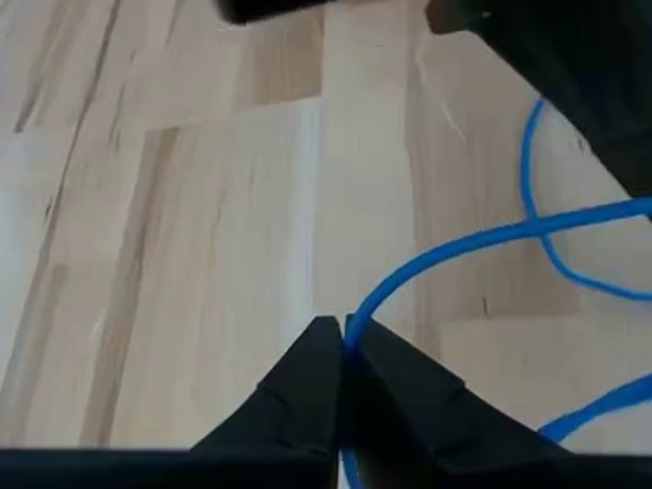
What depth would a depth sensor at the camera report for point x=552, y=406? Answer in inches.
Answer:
Maybe 6.8in.
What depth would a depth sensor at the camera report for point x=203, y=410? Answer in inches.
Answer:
Maybe 7.7in.
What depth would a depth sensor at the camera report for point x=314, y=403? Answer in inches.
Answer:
Maybe 2.7in.
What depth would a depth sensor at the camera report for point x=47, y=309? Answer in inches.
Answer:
Maybe 9.2in.
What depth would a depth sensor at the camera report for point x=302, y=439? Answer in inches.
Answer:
Maybe 2.4in.
